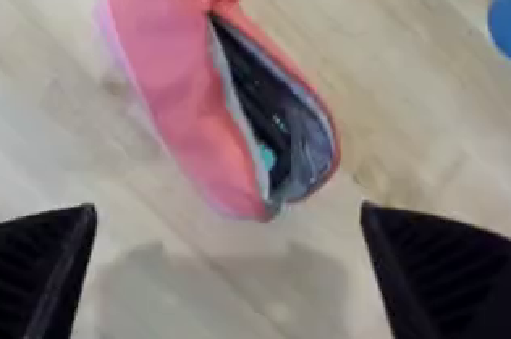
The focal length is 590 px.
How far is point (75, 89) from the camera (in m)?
0.475
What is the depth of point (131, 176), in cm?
47.5
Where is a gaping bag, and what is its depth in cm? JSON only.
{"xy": [181, 81], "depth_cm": 42.4}
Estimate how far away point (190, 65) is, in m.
0.418
